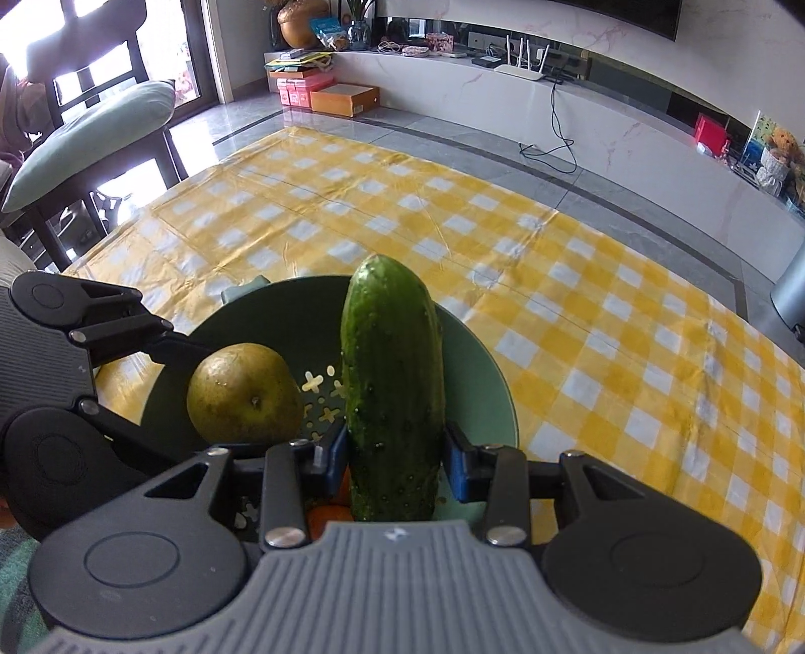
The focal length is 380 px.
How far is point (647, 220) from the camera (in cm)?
112.0
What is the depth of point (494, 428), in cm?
18.1
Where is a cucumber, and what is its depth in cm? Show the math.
Position in the image: (390, 323)
Edge pixels: (346, 390), (444, 385)
Size in the image = sqrt((444 - 346)^2 + (390 - 385)^2) = 98 px
Physical size: about 3.1 cm
Depth = focal length * physical size / size in the image = 380 * 3.1 / 98 = 12.0 cm
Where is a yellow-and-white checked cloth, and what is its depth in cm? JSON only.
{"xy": [624, 364], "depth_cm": 28.2}
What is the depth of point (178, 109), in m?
1.893
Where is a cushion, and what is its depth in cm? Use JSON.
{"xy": [118, 121], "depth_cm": 53.2}
